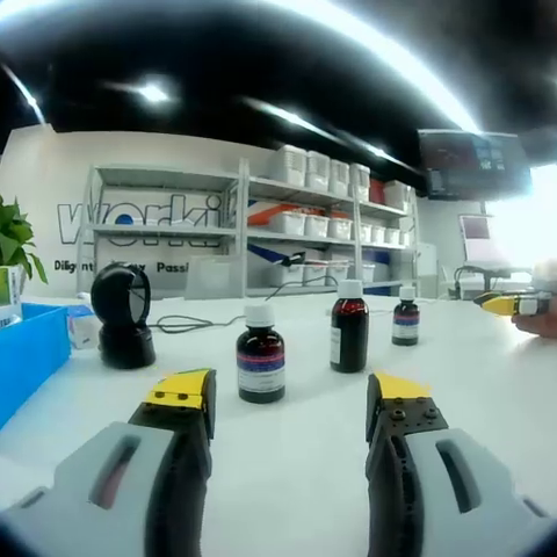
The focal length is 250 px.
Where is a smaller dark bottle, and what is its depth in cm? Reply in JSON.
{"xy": [261, 385], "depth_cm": 22.8}
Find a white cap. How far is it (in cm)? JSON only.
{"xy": [259, 316], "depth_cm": 23.4}
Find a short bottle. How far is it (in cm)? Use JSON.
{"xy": [406, 318], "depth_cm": 38.4}
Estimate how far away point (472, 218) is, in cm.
86.5
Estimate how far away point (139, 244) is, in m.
2.105
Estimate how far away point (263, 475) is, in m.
0.131
